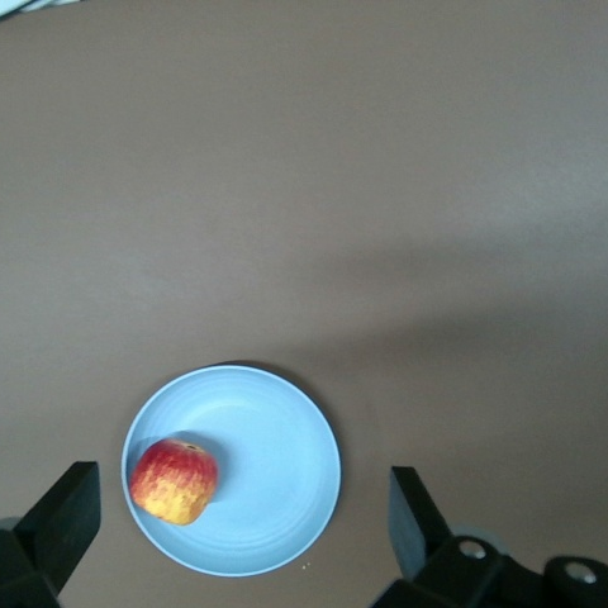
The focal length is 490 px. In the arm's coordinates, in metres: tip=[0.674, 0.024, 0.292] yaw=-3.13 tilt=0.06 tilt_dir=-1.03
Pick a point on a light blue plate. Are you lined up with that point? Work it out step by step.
Light blue plate: at (270, 442)
Where the gripper would land: (276, 364)
Error right in the image ≈ -0.007 m
Error up in the image ≈ -0.074 m
Image right, in the arm's axes = (cos(yaw), sin(yaw)) = (cos(-3.13), sin(-3.13)) = (-1.000, -0.012)
Image up, in the arm's axes = (-sin(yaw), cos(yaw)) = (0.012, -1.000)
Move = error right × image right + error up × image up = -0.007 × (-1.000, -0.012) + (-0.074) × (0.012, -1.000) = (0.006, 0.074) m
New position = tip + move = (0.674, 0.024) + (0.006, 0.074) = (0.680, 0.098) m
Length of the move = √(0.006² + 0.074²) = 0.074 m
Lined up (within 0.02 m)? 0.074 ≥ 0.02, so no
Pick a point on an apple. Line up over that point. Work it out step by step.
Apple: at (172, 481)
Where the gripper would land: (276, 364)
Error right in the image ≈ -0.085 m
Error up in the image ≈ -0.086 m
Image right, in the arm's axes = (cos(yaw), sin(yaw)) = (cos(-3.13), sin(-3.13)) = (-1.000, -0.012)
Image up, in the arm's axes = (-sin(yaw), cos(yaw)) = (0.012, -1.000)
Move = error right × image right + error up × image up = -0.085 × (-1.000, -0.012) + (-0.086) × (0.012, -1.000) = (0.084, 0.087) m
New position = tip + move = (0.674, 0.024) + (0.084, 0.087) = (0.758, 0.111) m
Length of the move = √(0.084² + 0.087²) = 0.121 m
Lined up before moving (within 0.02 m)? 0.121 ≥ 0.02, so no
